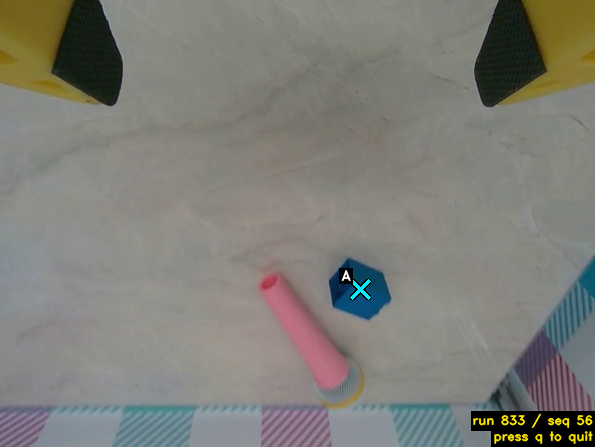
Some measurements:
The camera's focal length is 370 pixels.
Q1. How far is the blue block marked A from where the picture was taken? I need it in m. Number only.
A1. 0.293

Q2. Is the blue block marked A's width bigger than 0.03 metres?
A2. yep

